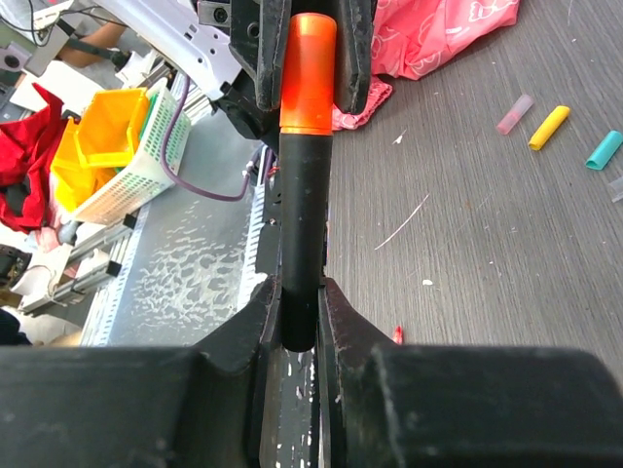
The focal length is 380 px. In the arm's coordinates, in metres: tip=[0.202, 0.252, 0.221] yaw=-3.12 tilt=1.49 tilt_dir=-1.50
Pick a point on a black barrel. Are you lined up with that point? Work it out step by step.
Black barrel: at (299, 225)
Where the gripper would land if lowered vertically: (461, 390)
Gap right in the image: about 0.022 m (measured in the arm's xy plane; from this camera angle, the point appears left of the landing spot)
Gap up in the image: about -0.001 m
Image right, in the arm's axes = (cos(yaw), sin(yaw)) = (cos(-3.12), sin(-3.12)) = (-1.000, -0.022)
Image up, in the arm's axes = (-sin(yaw), cos(yaw)) = (0.022, -1.000)
Move = gap right * image right + gap up * image up = 0.022 * (-1.000, -0.022) + (-0.001) * (0.022, -1.000) = (-0.022, 0.001) m
New position = tip + move = (0.202, 0.252) + (-0.022, 0.001) = (0.180, 0.253) m
Length of the move = sqrt((-0.022)^2 + 0.001^2) = 0.022 m
Lined up (within 0.02 m)? 0.022 >= 0.02, so no
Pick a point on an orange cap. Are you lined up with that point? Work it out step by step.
Orange cap: at (309, 73)
Where the gripper would land if lowered vertically: (461, 390)
Gap right in the image: about 0.044 m (measured in the arm's xy plane; from this camera angle, the point appears left of the landing spot)
Gap up in the image: about 0.026 m
Image right, in the arm's axes = (cos(yaw), sin(yaw)) = (cos(-3.12), sin(-3.12)) = (-1.000, -0.022)
Image up, in the arm's axes = (-sin(yaw), cos(yaw)) = (0.022, -1.000)
Move = gap right * image right + gap up * image up = 0.044 * (-1.000, -0.022) + 0.026 * (0.022, -1.000) = (-0.043, -0.027) m
New position = tip + move = (0.202, 0.252) + (-0.043, -0.027) = (0.159, 0.225) m
Length of the move = sqrt((-0.043)^2 + (-0.027)^2) = 0.051 m
Lined up (within 0.02 m)? 0.051 >= 0.02, so no
